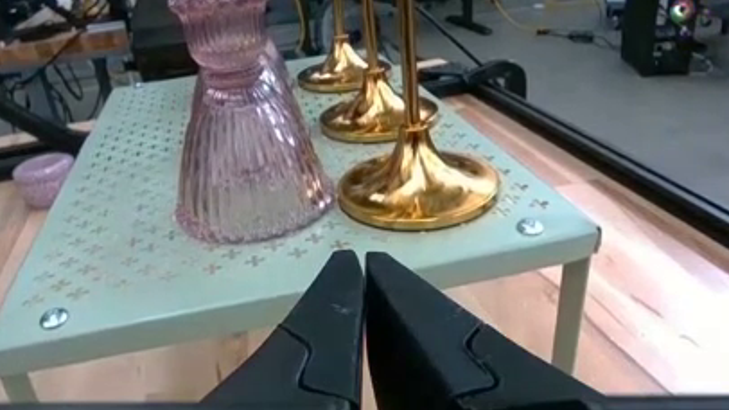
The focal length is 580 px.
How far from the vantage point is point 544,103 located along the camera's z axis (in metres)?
3.10

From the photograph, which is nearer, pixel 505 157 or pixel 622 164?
pixel 505 157

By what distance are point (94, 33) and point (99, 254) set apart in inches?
56.95

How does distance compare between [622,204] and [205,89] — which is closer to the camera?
[205,89]

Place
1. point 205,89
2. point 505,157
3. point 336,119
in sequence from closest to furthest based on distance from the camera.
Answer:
point 205,89, point 505,157, point 336,119

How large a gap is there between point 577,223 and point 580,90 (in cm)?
324.4

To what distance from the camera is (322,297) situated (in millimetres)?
84

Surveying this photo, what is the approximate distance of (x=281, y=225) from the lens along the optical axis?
227 mm

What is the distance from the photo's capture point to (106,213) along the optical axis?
0.26 meters

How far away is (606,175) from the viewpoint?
54.4cm

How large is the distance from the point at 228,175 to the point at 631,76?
3551 millimetres

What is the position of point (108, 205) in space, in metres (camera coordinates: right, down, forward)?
(-0.119, 0.000, 0.263)

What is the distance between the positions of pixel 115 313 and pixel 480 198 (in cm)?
13.9

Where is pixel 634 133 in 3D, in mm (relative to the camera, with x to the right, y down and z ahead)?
(1190, -317, 2671)

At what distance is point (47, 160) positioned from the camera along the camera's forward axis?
58.0cm

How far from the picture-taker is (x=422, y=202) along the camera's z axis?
22.8cm

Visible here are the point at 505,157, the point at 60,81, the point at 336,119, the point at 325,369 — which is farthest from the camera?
the point at 60,81

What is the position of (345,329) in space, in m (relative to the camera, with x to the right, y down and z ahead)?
(-0.003, 0.016, 0.074)

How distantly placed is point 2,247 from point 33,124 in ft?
0.61

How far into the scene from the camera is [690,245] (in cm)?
43.8

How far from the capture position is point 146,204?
0.858 feet

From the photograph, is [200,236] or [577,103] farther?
[577,103]

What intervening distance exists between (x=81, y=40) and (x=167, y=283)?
1.50 meters
